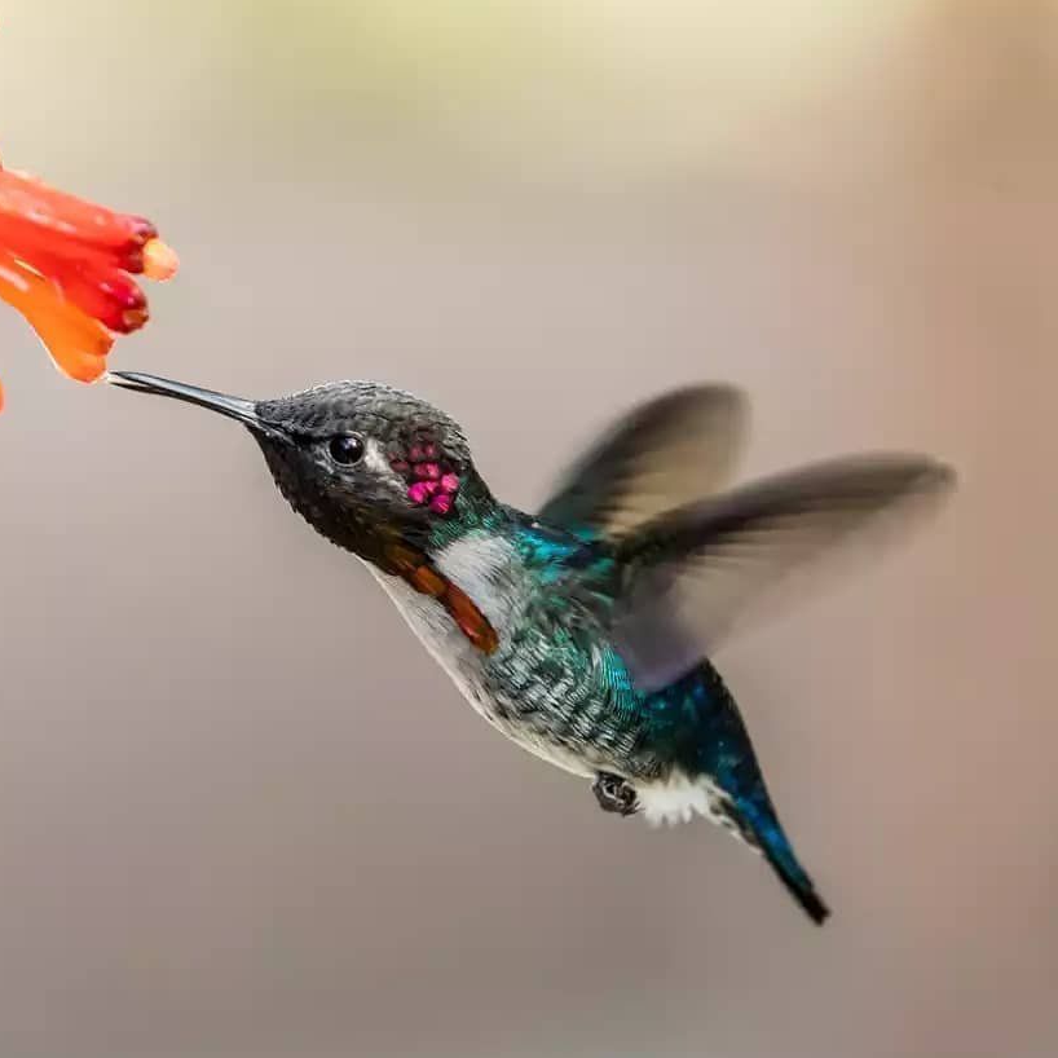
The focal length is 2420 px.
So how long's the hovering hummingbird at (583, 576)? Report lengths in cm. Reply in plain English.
Around 5.3cm long.

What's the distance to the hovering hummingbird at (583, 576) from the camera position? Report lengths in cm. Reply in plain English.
Roughly 14.8cm from the viewpoint.

